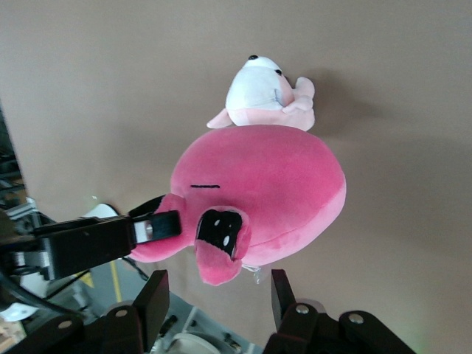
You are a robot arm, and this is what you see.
Which way, up or down in its own camera frame, should the end effector shift to point directly at the toy at <261, 97>? Answer in JSON.
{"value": "up"}

I need to line up with the toy at <261, 97>. How far sideways? Report lengths in centimeters. A rough figure will do. Answer in JSON. Use signs: + is right.
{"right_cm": 5}

How far in the gripper's pointing direction does the toy at <261, 97> lie beyond the fingertips? Report lengths in centimeters. A rough figure will do. Answer in JSON.
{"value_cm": 25}

